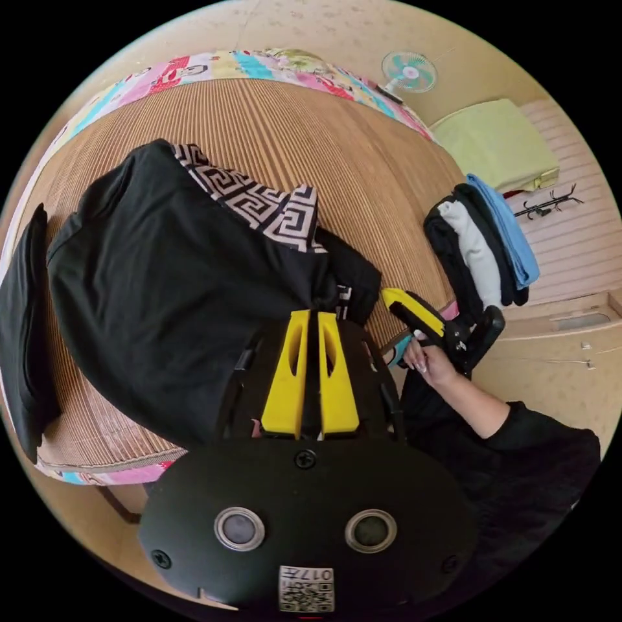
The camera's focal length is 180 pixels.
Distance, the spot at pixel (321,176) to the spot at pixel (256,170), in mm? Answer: Roughly 135 millimeters.
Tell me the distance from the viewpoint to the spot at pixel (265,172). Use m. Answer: Looks like 0.284 meters.
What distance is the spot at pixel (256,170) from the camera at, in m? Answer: Looks like 0.276 meters.
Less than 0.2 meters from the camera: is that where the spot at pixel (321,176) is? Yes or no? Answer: No
